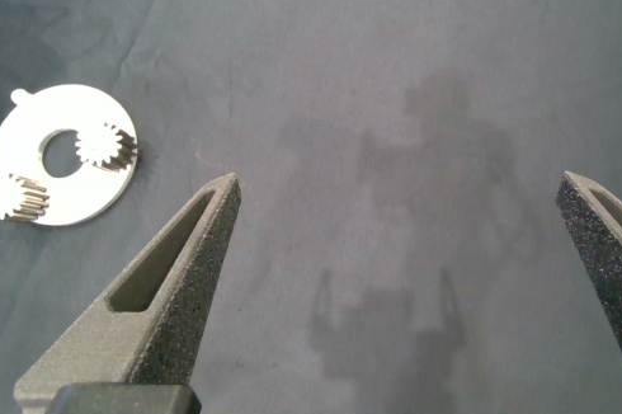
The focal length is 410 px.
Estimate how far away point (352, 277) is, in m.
0.37
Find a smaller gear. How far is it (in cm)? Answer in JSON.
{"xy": [13, 197], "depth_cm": 34.6}
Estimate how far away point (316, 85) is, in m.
0.41
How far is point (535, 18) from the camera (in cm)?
40.9
